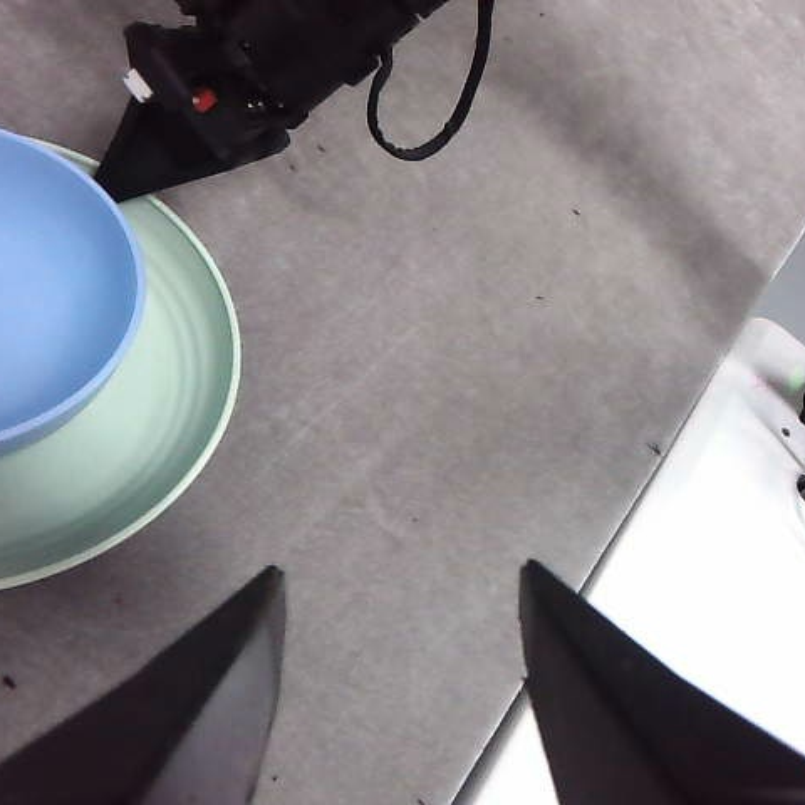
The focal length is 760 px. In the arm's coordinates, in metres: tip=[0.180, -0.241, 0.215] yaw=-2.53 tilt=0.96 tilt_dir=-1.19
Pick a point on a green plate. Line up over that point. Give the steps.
Green plate: pixel (17, 519)
Where the gripper would land: (245, 754)
Error right in the picture ≈ -0.095 m
Error up in the picture ≈ 0.075 m
Picture right, in the arm's axes = (cos(yaw), sin(yaw)) = (cos(-2.53), sin(-2.53)) = (-0.819, -0.574)
Picture up, in the arm's axes = (-sin(yaw), cos(yaw)) = (0.574, -0.819)
Move = error right × picture right + error up × picture up = -0.095 × (-0.819, -0.574) + 0.075 × (0.574, -0.819) = (0.121, -0.007) m
New position = tip + move = (0.180, -0.241) + (0.121, -0.007) = (0.301, -0.248) m
Length of the move = √(0.121² + (-0.007)²) = 0.121 m
Lined up already (within 0.02 m)? 0.121 ≥ 0.02, so no
